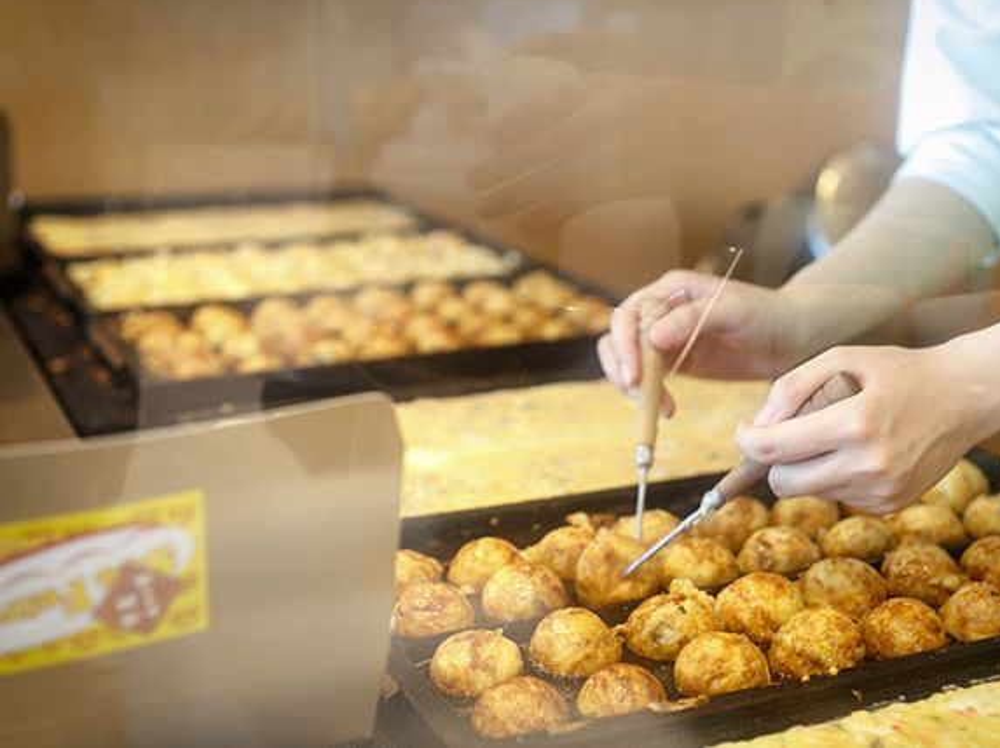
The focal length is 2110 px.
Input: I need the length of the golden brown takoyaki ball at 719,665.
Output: 1.6 inches
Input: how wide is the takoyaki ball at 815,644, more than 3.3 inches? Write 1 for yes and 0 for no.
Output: 0
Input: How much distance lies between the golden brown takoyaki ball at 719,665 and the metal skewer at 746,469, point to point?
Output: 3.5 inches
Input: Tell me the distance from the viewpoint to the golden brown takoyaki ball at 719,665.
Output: 37.7 inches
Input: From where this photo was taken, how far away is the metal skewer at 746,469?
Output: 38.1 inches
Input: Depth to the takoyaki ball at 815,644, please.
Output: 38.5 inches
